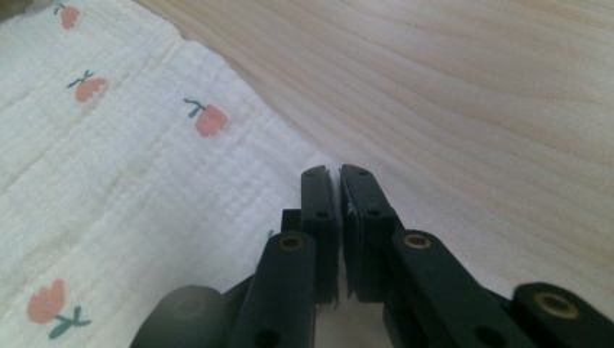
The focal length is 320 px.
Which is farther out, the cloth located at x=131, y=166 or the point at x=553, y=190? cloth located at x=131, y=166
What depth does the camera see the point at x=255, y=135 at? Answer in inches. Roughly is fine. 5
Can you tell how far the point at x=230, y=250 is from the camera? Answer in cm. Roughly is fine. 12
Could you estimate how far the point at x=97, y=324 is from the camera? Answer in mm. 114
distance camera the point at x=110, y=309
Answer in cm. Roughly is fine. 12
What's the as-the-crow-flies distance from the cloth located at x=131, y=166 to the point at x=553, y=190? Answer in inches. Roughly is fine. 6
